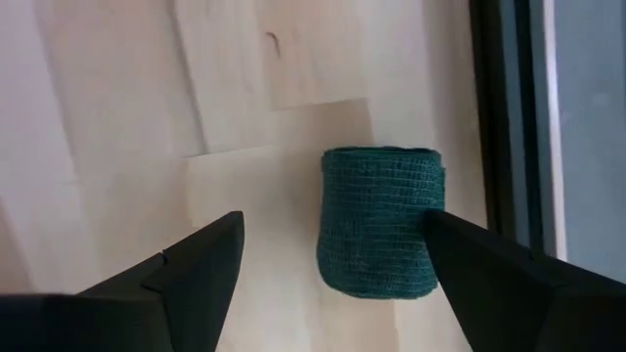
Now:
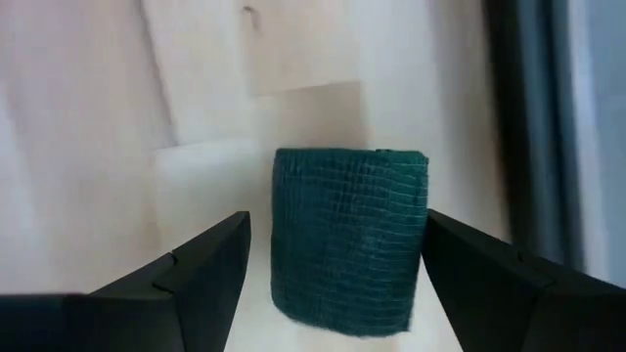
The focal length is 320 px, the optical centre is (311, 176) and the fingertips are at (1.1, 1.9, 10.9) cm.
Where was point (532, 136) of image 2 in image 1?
[513, 142]
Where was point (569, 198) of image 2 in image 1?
[543, 195]
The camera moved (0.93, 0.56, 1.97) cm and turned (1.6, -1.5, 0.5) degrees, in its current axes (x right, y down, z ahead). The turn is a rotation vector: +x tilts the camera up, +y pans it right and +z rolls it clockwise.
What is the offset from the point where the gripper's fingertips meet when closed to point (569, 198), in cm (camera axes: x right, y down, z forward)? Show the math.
Same point in image 1: (543, 195)
Lens distortion: small, but the shift is too small to rely on once the turn is undone
Depth ≈ 12.7 cm
Right of the camera ≈ 10.4 cm
Down from the camera ≈ 0.9 cm
Offset = (right, down, depth) - fingertips = (10.4, 0.9, 12.7) - (1.1, 1.9, 10.9) = (9.3, -1.0, 1.8) cm
Between the fingers? no
